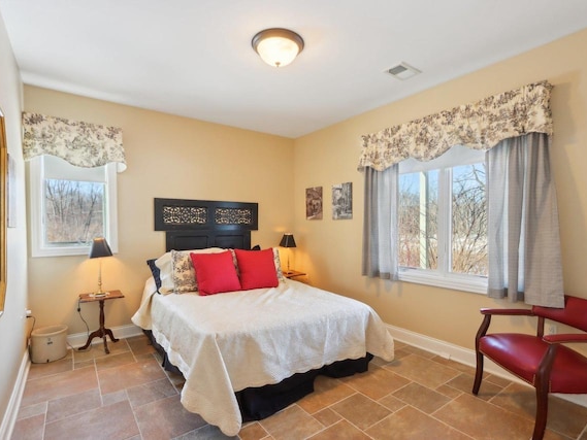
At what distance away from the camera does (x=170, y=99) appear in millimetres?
3392

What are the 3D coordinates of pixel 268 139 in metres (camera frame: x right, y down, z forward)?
(-0.36, -1.18, 4.64)

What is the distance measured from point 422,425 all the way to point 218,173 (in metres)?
3.43

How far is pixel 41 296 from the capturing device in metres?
3.16

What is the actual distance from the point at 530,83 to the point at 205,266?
319 centimetres

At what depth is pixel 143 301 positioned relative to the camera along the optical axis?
10.8 ft

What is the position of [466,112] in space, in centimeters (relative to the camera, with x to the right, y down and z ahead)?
(149, -92, 267)

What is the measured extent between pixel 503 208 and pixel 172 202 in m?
3.40

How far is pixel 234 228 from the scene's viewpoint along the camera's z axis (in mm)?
4296

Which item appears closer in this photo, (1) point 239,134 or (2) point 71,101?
(2) point 71,101

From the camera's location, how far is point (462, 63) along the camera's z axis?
2.60m

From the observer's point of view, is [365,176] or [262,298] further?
[365,176]

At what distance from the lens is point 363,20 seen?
207 cm

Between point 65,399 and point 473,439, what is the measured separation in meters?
2.75

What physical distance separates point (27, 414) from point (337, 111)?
3.79 meters

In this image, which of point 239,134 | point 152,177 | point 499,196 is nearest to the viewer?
point 499,196

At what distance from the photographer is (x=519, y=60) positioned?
2.44 m

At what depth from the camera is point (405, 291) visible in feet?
10.8

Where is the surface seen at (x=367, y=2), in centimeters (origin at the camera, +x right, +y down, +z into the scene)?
(46, -133, 191)

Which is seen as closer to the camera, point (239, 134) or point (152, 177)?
point (152, 177)

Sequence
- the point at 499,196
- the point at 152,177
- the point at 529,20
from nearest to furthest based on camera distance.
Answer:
the point at 529,20 < the point at 499,196 < the point at 152,177

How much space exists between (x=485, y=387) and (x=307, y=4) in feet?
9.84

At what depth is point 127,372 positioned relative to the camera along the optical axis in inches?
107
